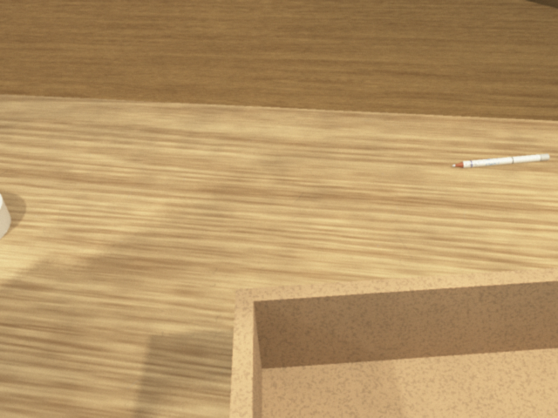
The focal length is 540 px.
- How far is the spot at (388, 263) to the pen seen at (503, 161)?
- I get 213 millimeters.
- How far is the spot at (81, 256) from where the picture was taken?
- Its depth is about 510 millimeters.
- what depth is the pen seen at (503, 161) at
- 589 millimeters from the camera.
- Camera distance of the spot at (479, 352)?
- That's 391 millimeters.
